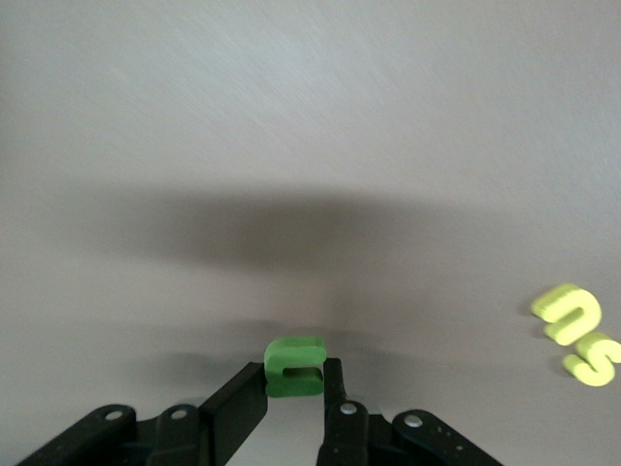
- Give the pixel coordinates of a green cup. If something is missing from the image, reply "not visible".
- not visible
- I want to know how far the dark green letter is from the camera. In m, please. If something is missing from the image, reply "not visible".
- About 0.150 m.
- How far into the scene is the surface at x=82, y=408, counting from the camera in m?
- About 0.173 m.
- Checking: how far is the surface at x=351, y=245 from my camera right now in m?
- About 0.163 m.
